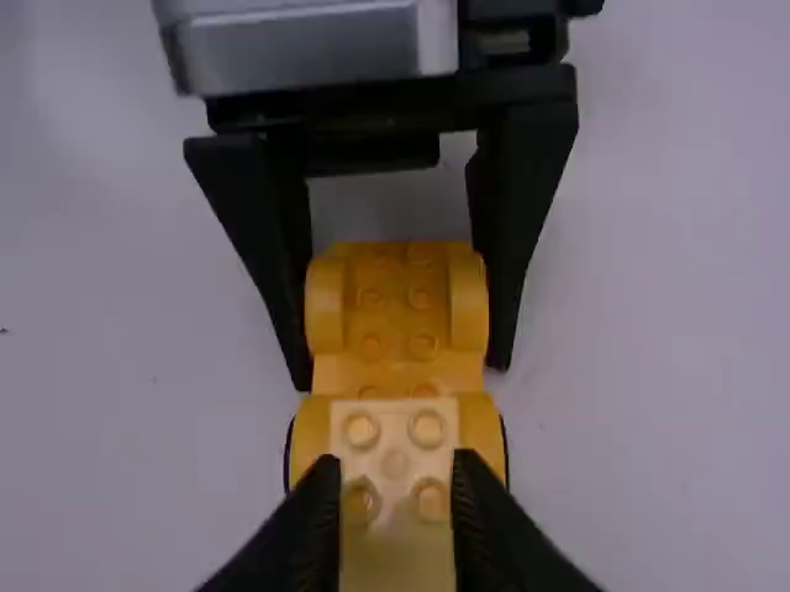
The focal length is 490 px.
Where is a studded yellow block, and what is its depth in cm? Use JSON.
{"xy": [396, 311], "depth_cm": 15.1}
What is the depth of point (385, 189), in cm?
20.9
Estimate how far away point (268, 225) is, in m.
0.130
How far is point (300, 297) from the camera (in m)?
0.144
